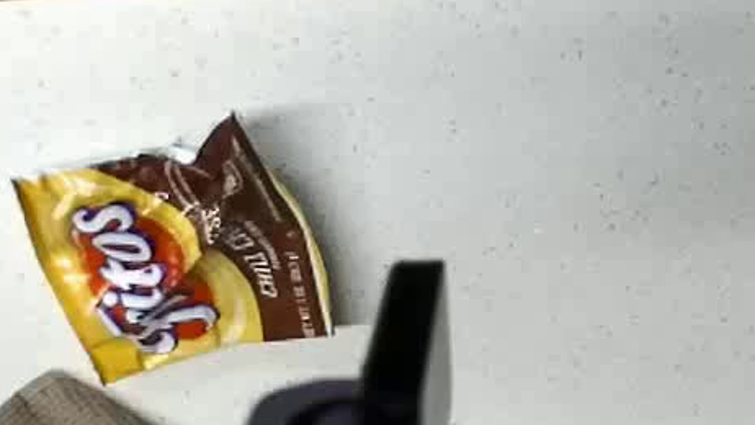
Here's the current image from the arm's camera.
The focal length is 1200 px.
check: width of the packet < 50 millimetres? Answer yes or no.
no

